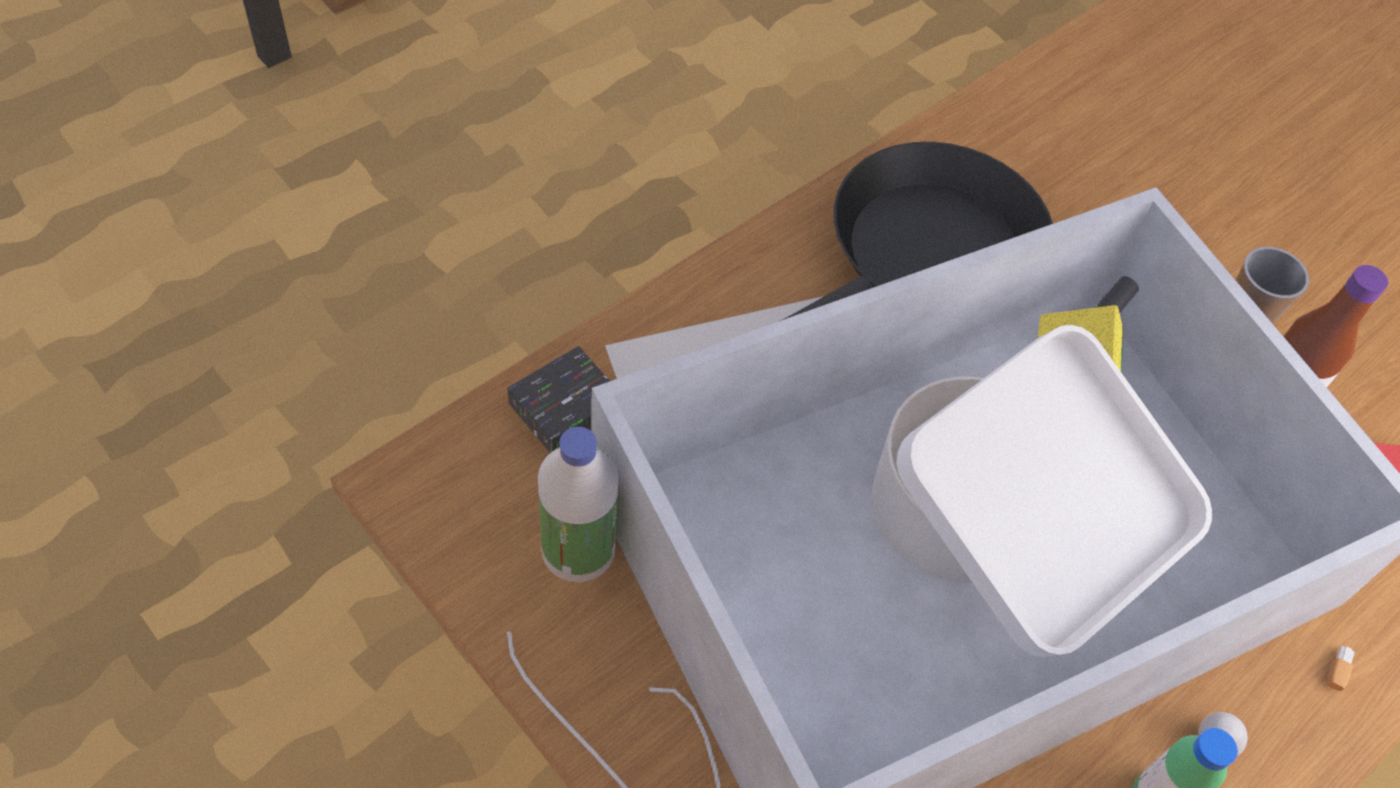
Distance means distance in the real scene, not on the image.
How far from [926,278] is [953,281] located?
0.115ft

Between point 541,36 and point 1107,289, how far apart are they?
141.1 cm

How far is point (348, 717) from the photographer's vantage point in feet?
5.816

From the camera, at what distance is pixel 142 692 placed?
1.770 meters

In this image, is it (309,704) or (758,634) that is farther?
(309,704)

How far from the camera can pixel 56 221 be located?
7.162ft

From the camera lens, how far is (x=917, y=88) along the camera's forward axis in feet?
8.203

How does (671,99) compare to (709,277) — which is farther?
(671,99)

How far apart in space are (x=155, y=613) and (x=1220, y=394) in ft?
4.536

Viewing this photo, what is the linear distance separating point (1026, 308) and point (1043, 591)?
360 millimetres

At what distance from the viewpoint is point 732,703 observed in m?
1.063

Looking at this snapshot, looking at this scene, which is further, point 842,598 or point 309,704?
point 309,704

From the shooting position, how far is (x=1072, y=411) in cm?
117.4

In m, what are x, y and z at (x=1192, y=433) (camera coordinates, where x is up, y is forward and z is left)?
(-0.040, 1.366, -0.499)

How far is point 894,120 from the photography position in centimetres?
245.0

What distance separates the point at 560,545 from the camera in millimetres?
1174

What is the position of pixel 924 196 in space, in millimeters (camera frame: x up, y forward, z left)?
(222, 1514, -252)
